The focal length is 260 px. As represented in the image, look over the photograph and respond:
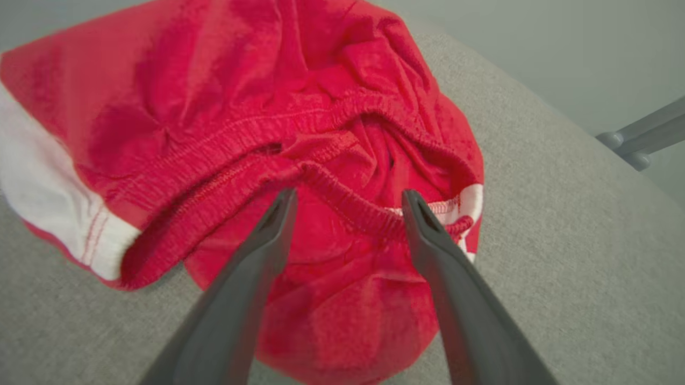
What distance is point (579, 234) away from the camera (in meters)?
0.176

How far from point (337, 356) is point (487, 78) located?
0.250 m

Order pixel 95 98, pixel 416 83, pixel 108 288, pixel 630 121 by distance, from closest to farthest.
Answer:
1. pixel 95 98
2. pixel 108 288
3. pixel 416 83
4. pixel 630 121

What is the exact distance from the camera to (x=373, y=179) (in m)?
0.128

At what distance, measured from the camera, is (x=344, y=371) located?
0.329ft

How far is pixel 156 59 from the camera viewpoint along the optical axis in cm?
10.4

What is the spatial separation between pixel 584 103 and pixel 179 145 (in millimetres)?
621

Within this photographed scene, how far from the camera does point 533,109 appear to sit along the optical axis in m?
0.228

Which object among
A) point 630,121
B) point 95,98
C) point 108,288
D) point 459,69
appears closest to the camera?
point 95,98

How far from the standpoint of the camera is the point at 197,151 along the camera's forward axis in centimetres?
11.2

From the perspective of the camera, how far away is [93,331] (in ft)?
0.360

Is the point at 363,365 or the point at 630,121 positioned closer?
the point at 363,365

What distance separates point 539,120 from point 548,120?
0.013 metres

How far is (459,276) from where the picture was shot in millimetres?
69

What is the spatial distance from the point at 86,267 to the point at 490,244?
0.645 feet

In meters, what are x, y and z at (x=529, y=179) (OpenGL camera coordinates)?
(0.135, 0.010, -0.186)

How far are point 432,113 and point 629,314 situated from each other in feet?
0.603

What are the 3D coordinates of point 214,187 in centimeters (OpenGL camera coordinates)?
(-5.6, 0.2, -11.4)

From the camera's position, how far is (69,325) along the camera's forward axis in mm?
109

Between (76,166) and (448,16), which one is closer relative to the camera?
(76,166)

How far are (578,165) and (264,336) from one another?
25.8 cm

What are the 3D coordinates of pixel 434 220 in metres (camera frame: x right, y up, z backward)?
(0.031, -0.009, -0.088)

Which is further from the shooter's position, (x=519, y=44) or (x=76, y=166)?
(x=519, y=44)
